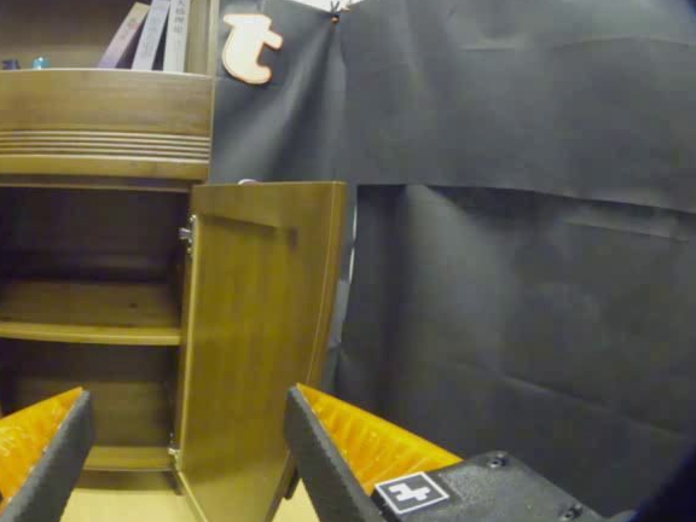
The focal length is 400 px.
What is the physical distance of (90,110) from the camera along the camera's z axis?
0.328 m

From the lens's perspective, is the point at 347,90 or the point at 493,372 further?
the point at 347,90

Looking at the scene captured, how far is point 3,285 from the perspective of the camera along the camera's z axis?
0.481 m

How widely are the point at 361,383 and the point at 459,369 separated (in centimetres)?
37.9

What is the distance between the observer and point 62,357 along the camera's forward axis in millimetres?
614

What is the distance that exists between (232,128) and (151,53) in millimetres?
428

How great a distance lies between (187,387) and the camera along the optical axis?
449 millimetres

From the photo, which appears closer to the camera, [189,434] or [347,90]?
[189,434]

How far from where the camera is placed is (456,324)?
87.1cm

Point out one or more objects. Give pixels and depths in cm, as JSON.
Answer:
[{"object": "shoe cabinet", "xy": [30, 284], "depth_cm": 52.0}]

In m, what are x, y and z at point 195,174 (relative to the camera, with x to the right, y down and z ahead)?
(-0.172, -0.115, 0.409)

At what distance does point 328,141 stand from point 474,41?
0.591 m

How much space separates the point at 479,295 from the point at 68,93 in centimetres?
85.2

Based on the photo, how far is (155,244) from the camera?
0.736 m

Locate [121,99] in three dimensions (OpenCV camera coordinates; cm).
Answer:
(-24.1, -21.3, 34.6)

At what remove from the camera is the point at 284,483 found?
260 millimetres

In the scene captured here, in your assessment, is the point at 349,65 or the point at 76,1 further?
the point at 349,65

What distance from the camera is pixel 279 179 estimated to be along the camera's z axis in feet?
3.530
